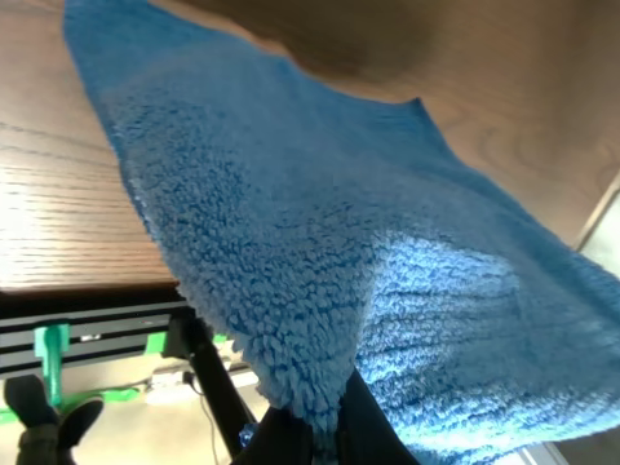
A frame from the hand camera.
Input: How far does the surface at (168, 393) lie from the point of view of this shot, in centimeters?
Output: 43.2 cm, roughly.
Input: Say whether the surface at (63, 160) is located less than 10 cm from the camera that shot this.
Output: No
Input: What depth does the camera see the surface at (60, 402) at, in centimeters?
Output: It's about 33.9 cm away.
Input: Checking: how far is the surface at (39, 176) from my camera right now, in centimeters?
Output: I'd say 27.8 cm.
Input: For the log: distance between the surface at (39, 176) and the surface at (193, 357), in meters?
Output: About 0.189 m apart.
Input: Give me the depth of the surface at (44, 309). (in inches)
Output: Around 12.4 in.
